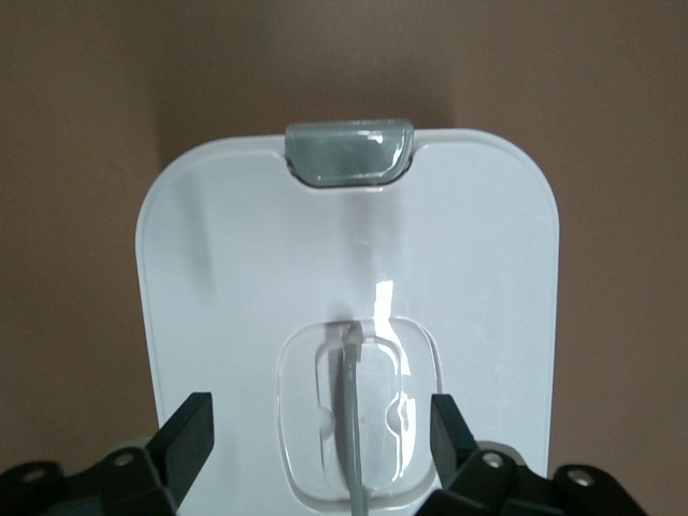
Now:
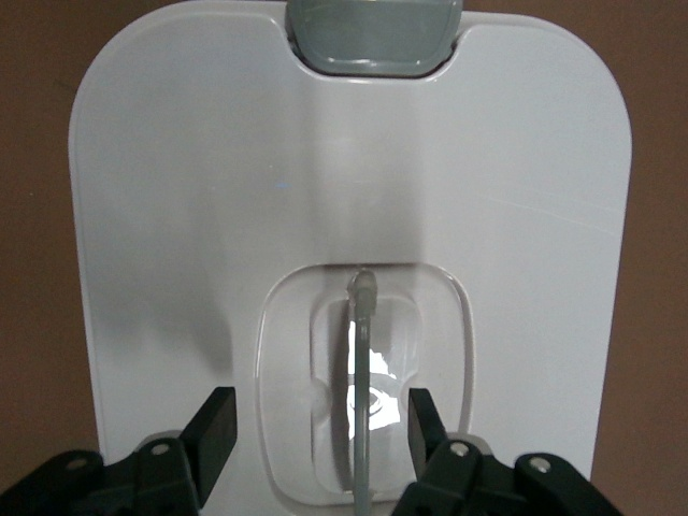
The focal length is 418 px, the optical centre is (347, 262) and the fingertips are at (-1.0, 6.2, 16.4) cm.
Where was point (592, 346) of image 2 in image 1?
[538, 374]
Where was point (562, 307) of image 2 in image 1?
[511, 346]
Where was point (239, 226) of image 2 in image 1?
[260, 297]
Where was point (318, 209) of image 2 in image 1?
[317, 282]
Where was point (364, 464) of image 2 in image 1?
[356, 469]
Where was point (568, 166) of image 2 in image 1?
[507, 238]
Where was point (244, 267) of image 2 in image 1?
[265, 326]
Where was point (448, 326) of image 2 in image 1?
[421, 364]
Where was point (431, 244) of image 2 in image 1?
[403, 303]
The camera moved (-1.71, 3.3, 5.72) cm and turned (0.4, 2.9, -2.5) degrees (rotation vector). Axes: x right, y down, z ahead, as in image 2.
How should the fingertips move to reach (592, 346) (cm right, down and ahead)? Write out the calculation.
In image 1: (538, 374)
Lens distortion: small
Corrected for the turn = (538, 374) rotated by (-0.4, -2.9, 2.5) degrees = (508, 382)
Parallax in x = 508 - 592 = -84 px
Pixels from centre = 508 - 347 = 161 px
Depth = (focal length · move right - pixels from centre · move ahead) / parallax = (418 · (-1.71) - 161 · 5.72) / (-84) = (-714.78 - 920.92) / (-84) = -1635.7 / (-84) = 19.5 cm
Right of the camera ≈ 11.6 cm
Down from the camera ≈ 4.0 cm
From the fingertips = (right, down, depth) - fingertips = (11.6, 4.0, 19.5) - (-1.0, 6.2, 16.4) = (12.6, -2.2, 3.1) cm
Would closing now pinch that exact spot? no
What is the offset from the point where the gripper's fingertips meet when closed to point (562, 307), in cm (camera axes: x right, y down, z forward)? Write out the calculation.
In image 1: (511, 346)
Lens distortion: small
Corrected for the turn = (511, 346) rotated by (-0.4, -2.9, 2.5) degrees = (483, 354)
Parallax in x = 483 - 562 = -79 px
Pixels from centre = 483 - 347 = 136 px
Depth = (focal length · move right - pixels from centre · move ahead) / parallax = (418 · (-1.71) - 136 · 5.72) / (-79) = (-714.78 - 777.92) / (-79) = -1492.7 / (-79) = 18.9 cm
Right of the camera = (x - centre x) · depth / focal length = (562 - 347) · 18.9 / 418 = 9.7 cm
Down from the camera = (y - centre y) · depth / focal length = (307 - 262) · 18.9 / 418 = 2.0 cm
From the fingertips = (right, down, depth) - fingertips = (9.7, 2.0, 18.9) - (-1.0, 6.2, 16.4) = (10.7, -4.2, 2.5) cm
Would closing now pinch that exact spot? no
